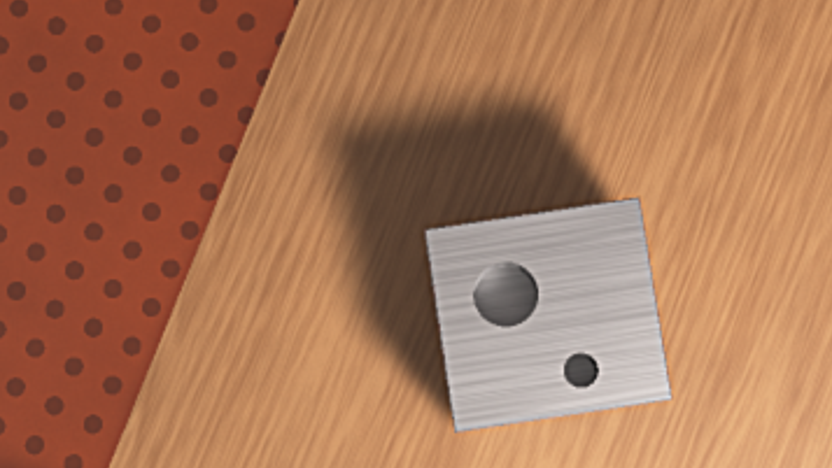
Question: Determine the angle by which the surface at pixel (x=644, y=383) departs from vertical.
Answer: Approx. 90 degrees

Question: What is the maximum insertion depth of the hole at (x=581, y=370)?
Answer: Approx. 0.8 inches

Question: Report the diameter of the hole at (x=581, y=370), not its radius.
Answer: Approx. 0.5 inches

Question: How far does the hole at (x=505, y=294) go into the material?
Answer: Approx. 0.7 inches

